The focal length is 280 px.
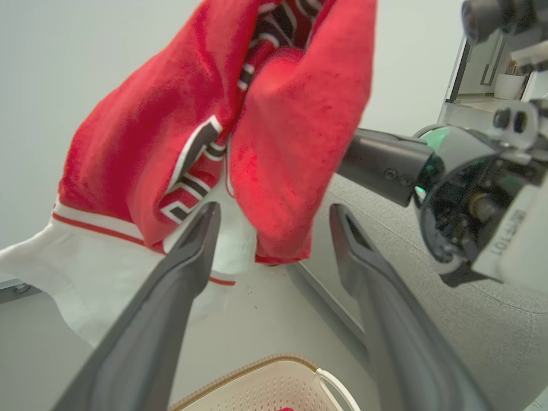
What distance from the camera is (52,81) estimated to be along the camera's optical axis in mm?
542

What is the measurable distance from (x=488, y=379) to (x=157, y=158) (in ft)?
1.694

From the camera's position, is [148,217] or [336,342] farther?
[336,342]

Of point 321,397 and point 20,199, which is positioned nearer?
point 321,397

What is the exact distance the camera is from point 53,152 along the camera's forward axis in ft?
1.962

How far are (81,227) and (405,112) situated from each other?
132.3 cm

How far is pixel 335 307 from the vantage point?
0.646 m

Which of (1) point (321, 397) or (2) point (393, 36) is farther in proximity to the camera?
(2) point (393, 36)

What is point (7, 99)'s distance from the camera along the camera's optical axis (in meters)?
0.514

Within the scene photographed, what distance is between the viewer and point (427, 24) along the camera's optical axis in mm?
1044

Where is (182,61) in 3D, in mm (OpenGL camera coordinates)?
(-33, 52, -99)

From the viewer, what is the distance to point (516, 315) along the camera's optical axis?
0.371 metres

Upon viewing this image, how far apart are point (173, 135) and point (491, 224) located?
119 mm

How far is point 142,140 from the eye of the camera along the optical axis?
0.115 meters

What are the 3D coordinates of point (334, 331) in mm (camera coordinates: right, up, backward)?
(150, -310, -697)

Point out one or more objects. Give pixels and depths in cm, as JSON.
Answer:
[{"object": "hanging fabric", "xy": [151, 142], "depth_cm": 11.6}]

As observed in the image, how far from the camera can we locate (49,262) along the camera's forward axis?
146 millimetres

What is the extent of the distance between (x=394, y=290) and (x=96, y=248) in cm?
15.0
